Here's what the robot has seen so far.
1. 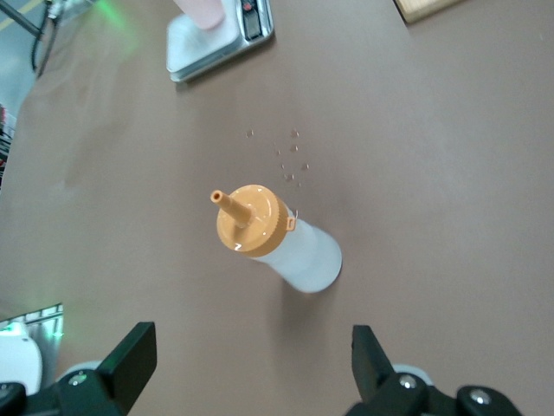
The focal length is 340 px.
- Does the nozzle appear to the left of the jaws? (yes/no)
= yes
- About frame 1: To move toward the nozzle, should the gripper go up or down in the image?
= up
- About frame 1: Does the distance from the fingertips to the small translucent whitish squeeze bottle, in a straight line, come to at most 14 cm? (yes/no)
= yes
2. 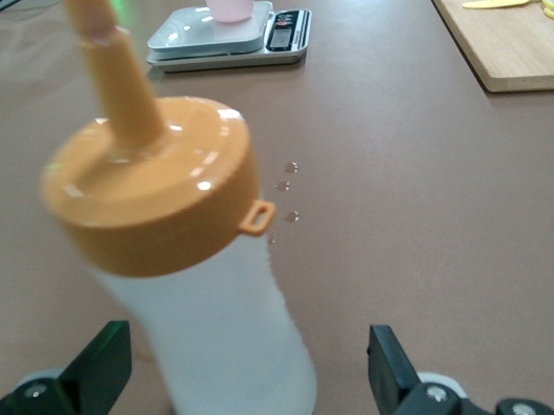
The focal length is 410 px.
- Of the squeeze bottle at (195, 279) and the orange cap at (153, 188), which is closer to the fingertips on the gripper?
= squeeze bottle
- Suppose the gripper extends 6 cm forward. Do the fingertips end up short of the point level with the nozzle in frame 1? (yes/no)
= yes
